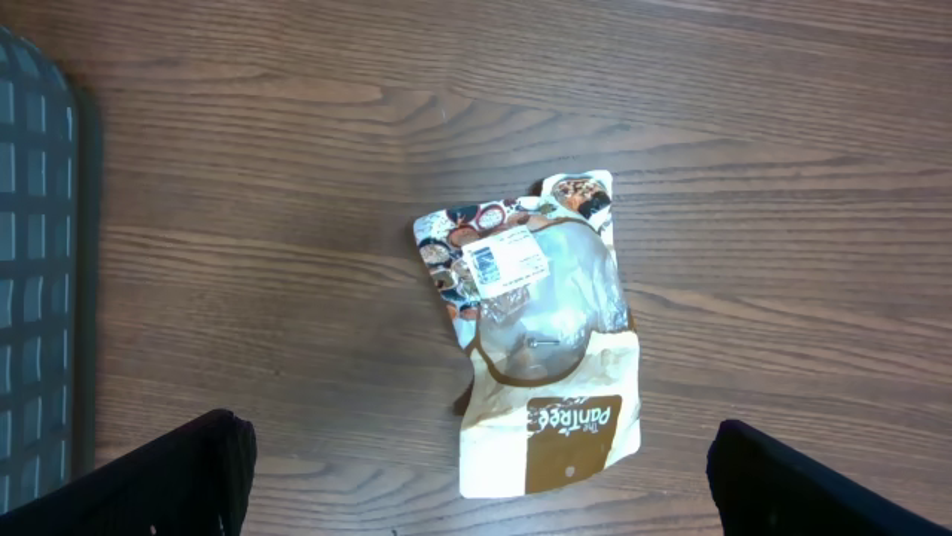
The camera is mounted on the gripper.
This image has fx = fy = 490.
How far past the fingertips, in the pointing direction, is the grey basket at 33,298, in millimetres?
Around 168 millimetres to go.
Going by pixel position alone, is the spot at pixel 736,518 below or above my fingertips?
In the picture, the spot at pixel 736,518 is below the fingertips.
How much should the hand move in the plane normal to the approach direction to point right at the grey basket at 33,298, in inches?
It's 10.1 inches to the left and 2.5 inches down in the gripper's frame.
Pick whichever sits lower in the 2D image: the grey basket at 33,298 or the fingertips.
The fingertips are lower in the 2D image.
